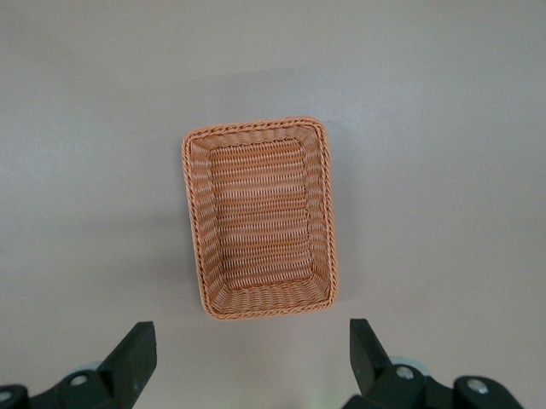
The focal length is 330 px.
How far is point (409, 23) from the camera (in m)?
0.58
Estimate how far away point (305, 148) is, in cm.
59.3
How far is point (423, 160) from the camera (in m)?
0.61
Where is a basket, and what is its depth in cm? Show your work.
Position in the image: (258, 187)
Edges: (252, 122), (273, 314)
Span in the image = √((273 - 252)² + (314 - 122)²) = 193 px
Real span ≈ 33.8 cm
Distance from the camera = focal length × real span / span in the image = 330 × 33.8 / 193 = 57.8 cm
